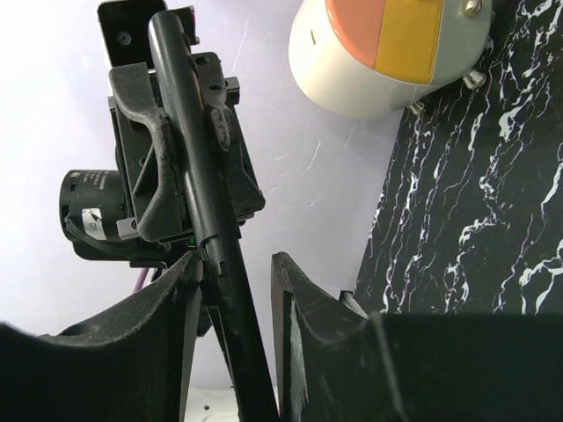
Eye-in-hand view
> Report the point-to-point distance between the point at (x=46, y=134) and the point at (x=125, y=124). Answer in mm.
532
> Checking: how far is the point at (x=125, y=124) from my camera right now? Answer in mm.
203
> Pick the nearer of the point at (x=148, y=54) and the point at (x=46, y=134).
point at (x=148, y=54)
